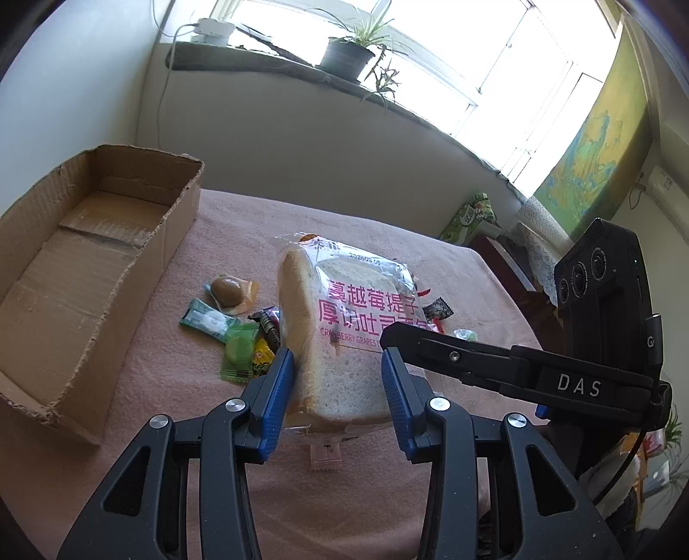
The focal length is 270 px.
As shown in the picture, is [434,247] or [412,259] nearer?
[412,259]

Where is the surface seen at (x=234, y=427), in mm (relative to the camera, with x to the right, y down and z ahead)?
(-32, 43, 68)

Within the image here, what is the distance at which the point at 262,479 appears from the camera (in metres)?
0.13

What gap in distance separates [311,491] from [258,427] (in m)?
0.11

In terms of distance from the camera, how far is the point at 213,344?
178mm

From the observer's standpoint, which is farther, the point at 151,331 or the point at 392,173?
the point at 392,173

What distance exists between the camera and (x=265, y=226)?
29.7 centimetres

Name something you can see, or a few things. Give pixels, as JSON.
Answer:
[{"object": "map", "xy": [599, 151]}]

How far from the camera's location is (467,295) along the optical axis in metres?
0.39

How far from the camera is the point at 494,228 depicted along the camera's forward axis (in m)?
0.98

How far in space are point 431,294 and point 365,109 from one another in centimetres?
57.3

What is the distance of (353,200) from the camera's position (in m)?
0.84

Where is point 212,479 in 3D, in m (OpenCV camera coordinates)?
(-0.030, 0.046, 0.045)

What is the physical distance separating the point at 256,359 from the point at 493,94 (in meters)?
2.08

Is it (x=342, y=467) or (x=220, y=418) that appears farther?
(x=342, y=467)

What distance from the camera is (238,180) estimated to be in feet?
2.21

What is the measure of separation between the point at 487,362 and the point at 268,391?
0.08 metres

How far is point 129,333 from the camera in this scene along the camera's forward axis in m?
0.14
